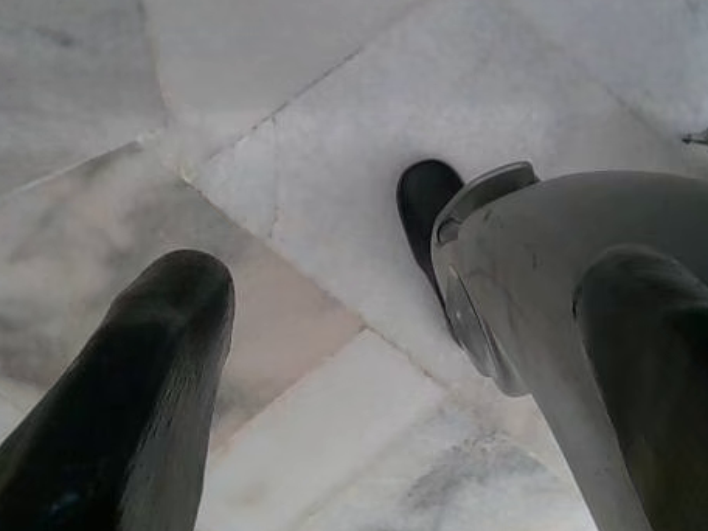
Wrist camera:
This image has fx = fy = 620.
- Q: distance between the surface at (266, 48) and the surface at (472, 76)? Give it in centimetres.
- 19.1 centimetres
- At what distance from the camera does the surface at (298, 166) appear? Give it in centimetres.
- 58.9 centimetres
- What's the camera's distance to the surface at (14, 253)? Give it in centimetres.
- 61.6 centimetres
